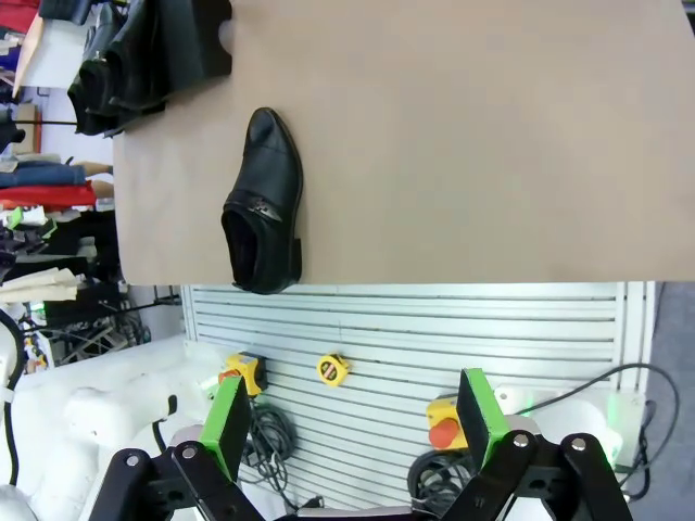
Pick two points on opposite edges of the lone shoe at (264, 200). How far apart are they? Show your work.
Physical size: about 10.4 cm
Edge pixels: (226, 200), (300, 201)
Apparent size = sqrt((300 - 226)^2 + (201 - 200)^2) = 74 px
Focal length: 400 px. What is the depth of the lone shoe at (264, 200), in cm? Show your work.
Depth = focal length * physical size / apparent size = 400 * 10.4 / 74 = 56.2 cm
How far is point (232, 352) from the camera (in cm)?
92.7
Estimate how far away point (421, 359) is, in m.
0.648
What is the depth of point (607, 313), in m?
0.470
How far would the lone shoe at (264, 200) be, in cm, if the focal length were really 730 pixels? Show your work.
Depth = focal length * physical size / apparent size = 730 * 10.4 / 74 = 102.6 cm
